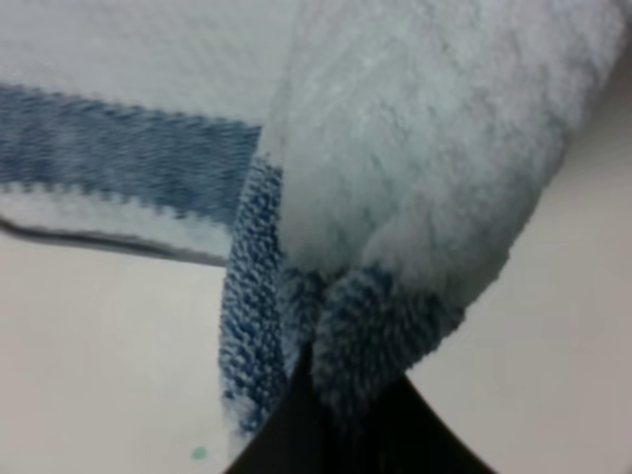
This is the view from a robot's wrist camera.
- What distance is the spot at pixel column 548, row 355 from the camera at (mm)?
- 250 millimetres
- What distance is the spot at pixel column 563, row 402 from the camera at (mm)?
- 254 millimetres
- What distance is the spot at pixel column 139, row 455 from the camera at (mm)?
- 303 millimetres
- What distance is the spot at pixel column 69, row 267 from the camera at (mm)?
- 287 millimetres
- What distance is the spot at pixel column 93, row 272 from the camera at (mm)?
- 285 millimetres
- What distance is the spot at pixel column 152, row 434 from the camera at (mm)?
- 297 millimetres
